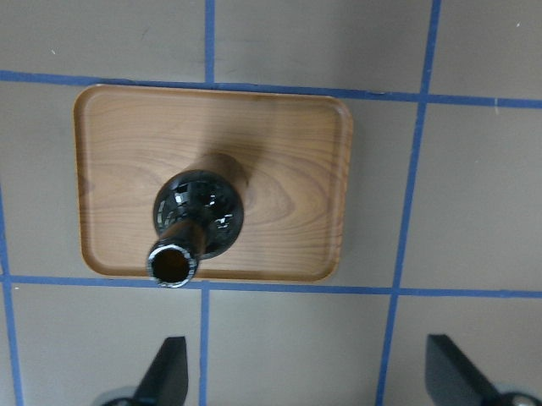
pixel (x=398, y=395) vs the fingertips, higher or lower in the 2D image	lower
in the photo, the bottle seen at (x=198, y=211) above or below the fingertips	above
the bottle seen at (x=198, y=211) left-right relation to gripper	left
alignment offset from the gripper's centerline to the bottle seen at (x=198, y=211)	2.6 in to the left, then 1.5 in up
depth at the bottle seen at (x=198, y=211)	11.1 in
